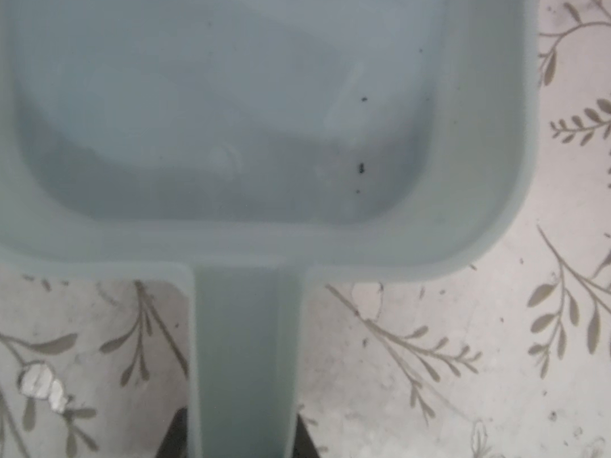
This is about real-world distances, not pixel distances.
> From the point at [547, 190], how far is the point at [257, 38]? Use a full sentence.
The segment joining the point at [547, 190] and the point at [257, 38] has a length of 8.9 cm.
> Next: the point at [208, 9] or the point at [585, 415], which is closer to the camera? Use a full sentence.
Weighing the point at [208, 9] against the point at [585, 415] for camera distance, the nearer is the point at [208, 9].
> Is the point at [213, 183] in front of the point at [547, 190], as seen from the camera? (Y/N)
Y.
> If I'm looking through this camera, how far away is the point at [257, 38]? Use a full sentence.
The range from the camera to the point at [257, 38] is 9.3 cm.
